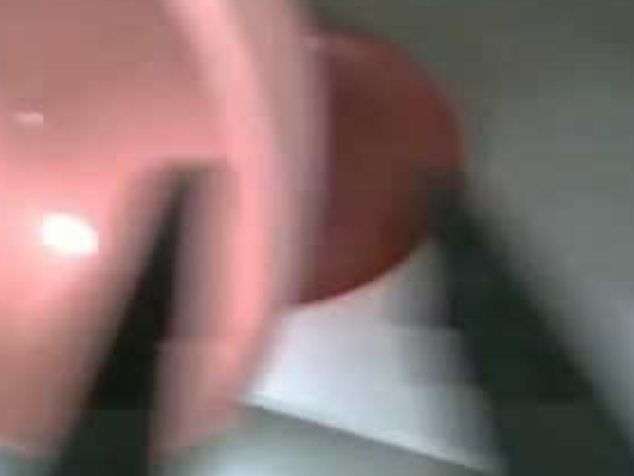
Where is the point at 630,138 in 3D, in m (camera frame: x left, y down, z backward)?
(-0.133, -0.043, -0.324)

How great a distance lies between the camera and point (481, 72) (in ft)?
1.148

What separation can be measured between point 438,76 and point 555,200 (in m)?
0.081

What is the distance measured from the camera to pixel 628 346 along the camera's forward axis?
285mm

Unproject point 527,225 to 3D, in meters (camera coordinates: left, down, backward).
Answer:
(-0.086, -0.005, -0.311)

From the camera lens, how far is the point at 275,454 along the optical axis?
28.1cm

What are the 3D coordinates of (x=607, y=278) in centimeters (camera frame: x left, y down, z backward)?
(-11.2, 1.5, -29.8)

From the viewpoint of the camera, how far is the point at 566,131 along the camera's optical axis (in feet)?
1.080

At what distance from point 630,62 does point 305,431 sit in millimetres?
219

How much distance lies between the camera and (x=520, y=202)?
1.039 feet

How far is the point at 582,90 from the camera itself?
33.8 centimetres

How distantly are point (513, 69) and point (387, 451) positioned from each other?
0.603ft

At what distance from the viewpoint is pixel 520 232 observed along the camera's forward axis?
0.310 metres

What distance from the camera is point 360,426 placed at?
281mm

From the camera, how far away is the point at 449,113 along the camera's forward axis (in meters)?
0.339
